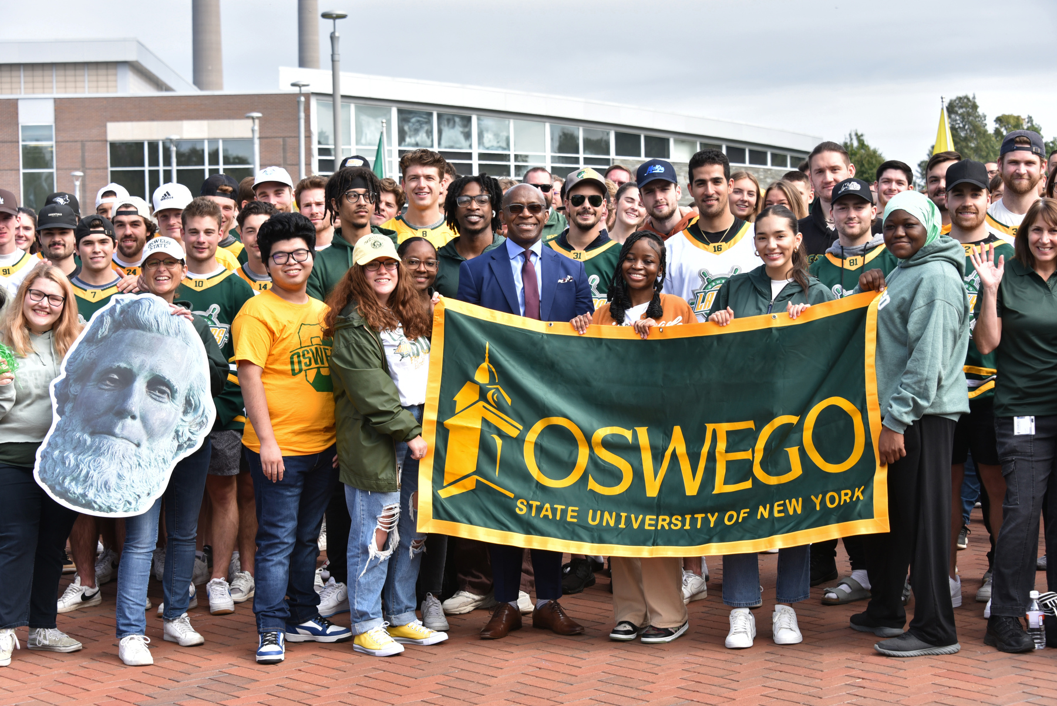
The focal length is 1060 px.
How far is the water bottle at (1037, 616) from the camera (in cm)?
575.4
